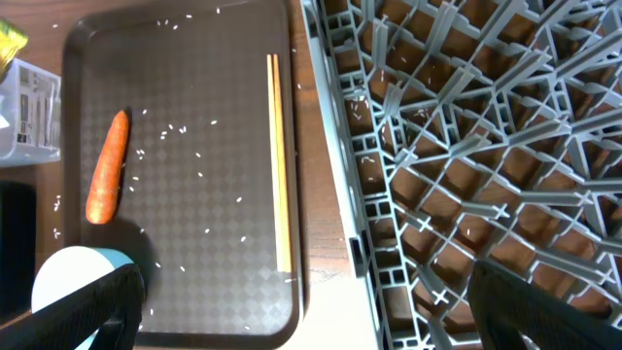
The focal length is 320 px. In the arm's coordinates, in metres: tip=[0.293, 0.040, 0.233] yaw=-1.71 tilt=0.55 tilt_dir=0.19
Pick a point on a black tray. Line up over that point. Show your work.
Black tray: at (185, 73)
Going straight down, the gripper lands at: (346, 238)
Offset right in the image ≈ -0.201 m
Offset up in the image ≈ 0.180 m
Image right, in the arm's axes = (cos(yaw), sin(yaw)) = (cos(-1.71), sin(-1.71)) = (-0.139, -0.990)
Image up, in the arm's axes = (-sin(yaw), cos(yaw)) = (0.990, -0.139)
Move = offset right × image right + offset up × image up = -0.201 × (-0.139, -0.990) + 0.180 × (0.990, -0.139) = (0.206, 0.174) m
New position = tip + move = (0.293, 0.040) + (0.206, 0.174) = (0.499, 0.214) m
Length of the move = √(0.206² + 0.174²) = 0.270 m
Lined up to begin with (within 0.02 m)? 0.270 ≥ 0.02, so no
